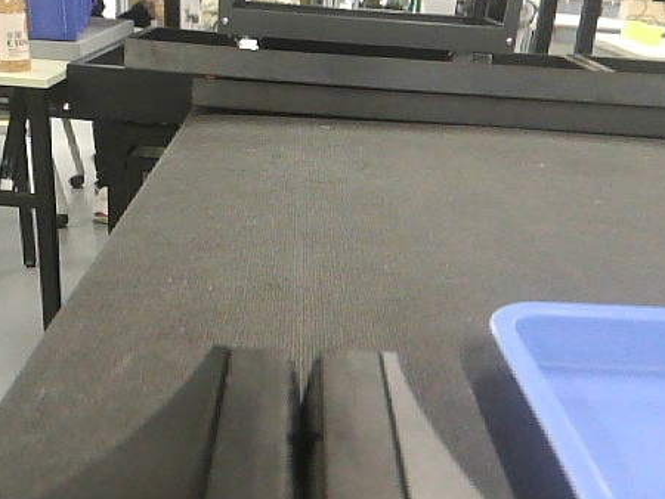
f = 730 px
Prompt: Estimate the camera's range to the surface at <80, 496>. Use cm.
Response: ~7.3 cm.

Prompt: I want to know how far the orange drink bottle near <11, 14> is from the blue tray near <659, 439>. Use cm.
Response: ~119.6 cm.

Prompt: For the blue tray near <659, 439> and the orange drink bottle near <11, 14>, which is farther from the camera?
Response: The orange drink bottle.

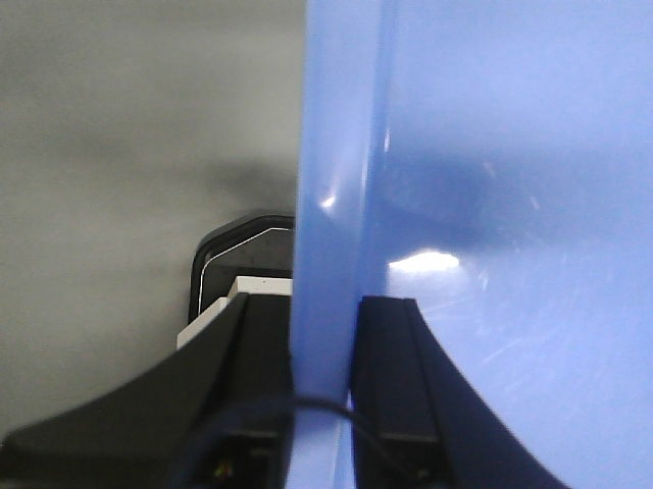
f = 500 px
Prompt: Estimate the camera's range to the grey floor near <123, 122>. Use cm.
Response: ~95.6 cm.

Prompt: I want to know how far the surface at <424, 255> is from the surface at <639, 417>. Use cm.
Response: ~9.7 cm.

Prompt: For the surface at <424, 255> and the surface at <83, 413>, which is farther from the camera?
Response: The surface at <424, 255>.

